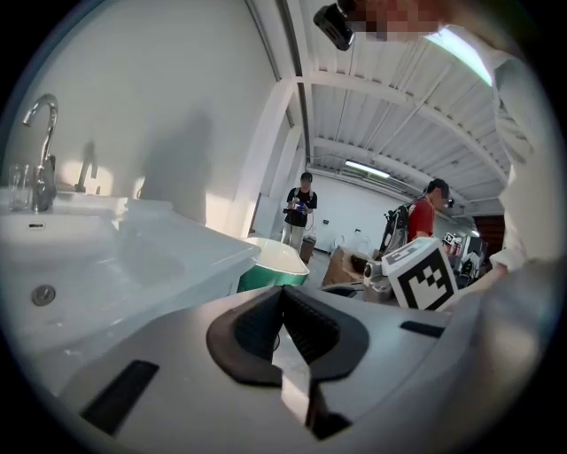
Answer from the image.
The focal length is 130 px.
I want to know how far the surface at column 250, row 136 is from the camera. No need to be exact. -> Maybe 44 inches.
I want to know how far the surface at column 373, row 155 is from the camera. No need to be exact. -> Maybe 91 inches.
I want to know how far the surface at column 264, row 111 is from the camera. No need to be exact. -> Maybe 45 inches.
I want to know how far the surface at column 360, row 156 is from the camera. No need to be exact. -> Maybe 98 inches.
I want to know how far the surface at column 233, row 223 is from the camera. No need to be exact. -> Maybe 49 inches.
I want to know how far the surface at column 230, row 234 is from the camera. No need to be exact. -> Maybe 49 inches.
